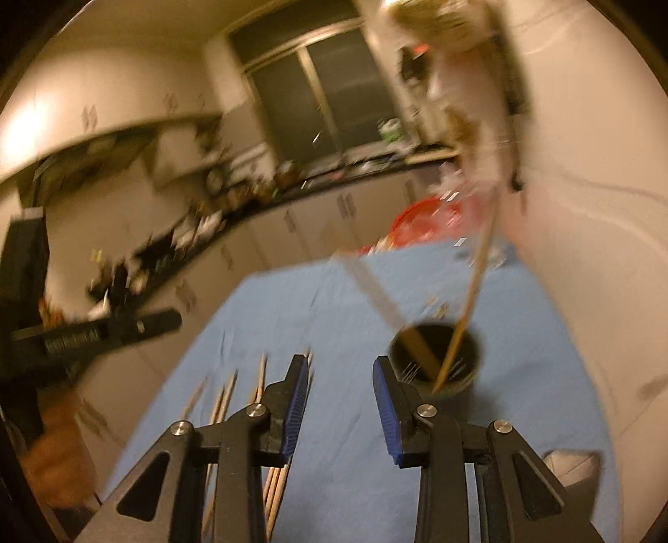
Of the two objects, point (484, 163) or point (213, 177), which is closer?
point (484, 163)

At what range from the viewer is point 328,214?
1539mm

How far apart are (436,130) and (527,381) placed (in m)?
1.751

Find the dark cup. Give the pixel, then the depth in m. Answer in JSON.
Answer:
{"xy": [436, 360], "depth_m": 0.229}

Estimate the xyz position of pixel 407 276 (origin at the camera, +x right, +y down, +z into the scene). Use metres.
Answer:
(0.134, -0.035, 0.484)

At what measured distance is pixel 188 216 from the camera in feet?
5.633

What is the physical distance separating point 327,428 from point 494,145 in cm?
86.6

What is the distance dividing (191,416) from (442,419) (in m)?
0.415

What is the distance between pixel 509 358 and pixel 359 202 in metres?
1.349

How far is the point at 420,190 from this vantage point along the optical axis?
1.320m

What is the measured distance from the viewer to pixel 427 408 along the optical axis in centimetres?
7.8

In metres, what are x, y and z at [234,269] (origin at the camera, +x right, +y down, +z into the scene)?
(-0.653, -0.164, 1.534)

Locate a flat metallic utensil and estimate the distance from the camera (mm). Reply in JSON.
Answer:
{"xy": [376, 288], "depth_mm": 483}

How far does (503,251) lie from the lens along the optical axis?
1.309 ft

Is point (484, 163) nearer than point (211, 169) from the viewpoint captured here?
Yes

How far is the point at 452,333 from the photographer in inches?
8.46

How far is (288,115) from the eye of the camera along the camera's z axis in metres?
1.730

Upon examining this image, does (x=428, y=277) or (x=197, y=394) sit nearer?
(x=197, y=394)

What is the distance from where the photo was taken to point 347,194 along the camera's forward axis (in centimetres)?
143.7
